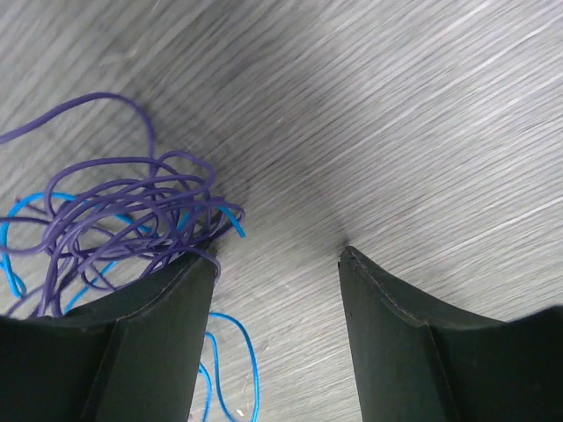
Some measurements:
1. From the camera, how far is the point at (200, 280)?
12.0 cm
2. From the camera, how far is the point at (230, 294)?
16.7 cm
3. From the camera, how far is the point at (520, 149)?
12.4 cm
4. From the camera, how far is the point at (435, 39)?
10.5 cm
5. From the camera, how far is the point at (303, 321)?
17.8 cm
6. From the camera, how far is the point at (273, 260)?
15.5 cm
